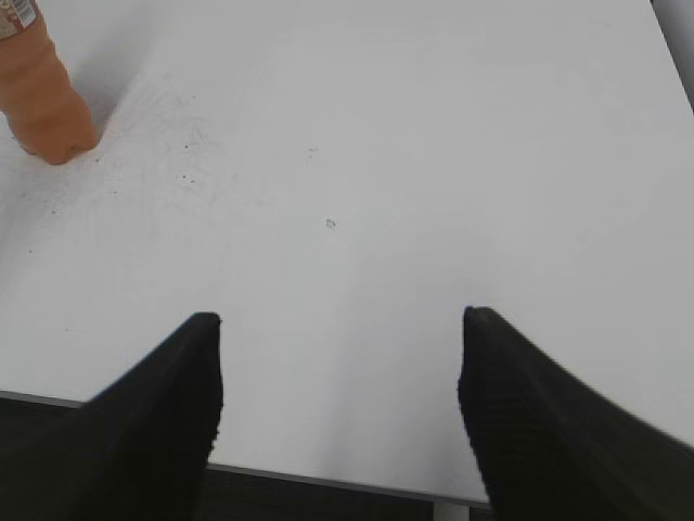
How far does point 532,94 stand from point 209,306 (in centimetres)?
35.9

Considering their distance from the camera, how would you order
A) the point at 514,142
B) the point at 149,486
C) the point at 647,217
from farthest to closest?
the point at 514,142 > the point at 647,217 > the point at 149,486

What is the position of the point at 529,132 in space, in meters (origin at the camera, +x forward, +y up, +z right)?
(0.481, 0.097, 0.162)

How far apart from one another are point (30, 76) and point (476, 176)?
1.153 ft

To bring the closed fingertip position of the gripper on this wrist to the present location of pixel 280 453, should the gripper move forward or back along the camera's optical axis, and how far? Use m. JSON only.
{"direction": "forward", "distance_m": 0.193}

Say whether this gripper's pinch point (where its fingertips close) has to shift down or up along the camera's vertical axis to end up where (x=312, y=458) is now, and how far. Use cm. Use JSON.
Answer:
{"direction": "down", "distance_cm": 10.2}

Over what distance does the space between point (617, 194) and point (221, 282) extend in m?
0.323

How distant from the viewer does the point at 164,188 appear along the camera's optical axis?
1.435 feet

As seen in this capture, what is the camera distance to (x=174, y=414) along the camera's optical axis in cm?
8.9

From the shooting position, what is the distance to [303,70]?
1.746ft

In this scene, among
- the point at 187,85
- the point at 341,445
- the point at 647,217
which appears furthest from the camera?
the point at 187,85

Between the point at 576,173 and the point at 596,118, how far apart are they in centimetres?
7.7

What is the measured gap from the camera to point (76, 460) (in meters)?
0.067

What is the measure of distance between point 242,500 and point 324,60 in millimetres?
404

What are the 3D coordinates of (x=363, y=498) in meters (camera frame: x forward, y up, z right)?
(0.320, -0.154, 0.009)

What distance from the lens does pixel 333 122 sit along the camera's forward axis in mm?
486

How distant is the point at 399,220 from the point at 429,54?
8.75 inches

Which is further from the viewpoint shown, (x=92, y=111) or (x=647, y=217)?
(x=92, y=111)

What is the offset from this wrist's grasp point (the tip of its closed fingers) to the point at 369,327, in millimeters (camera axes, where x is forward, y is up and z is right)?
(242, -34, 15)

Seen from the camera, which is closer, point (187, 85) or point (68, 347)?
point (68, 347)

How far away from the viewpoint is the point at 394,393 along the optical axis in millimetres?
337

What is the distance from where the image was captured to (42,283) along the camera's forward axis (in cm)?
38.2

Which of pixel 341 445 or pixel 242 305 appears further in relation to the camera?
pixel 242 305

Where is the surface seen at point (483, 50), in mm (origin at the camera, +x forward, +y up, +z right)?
(554, 197, 138)

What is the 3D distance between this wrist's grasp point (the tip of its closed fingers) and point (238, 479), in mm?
242

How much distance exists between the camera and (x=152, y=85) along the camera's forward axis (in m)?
0.516

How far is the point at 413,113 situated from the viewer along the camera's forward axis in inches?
19.48
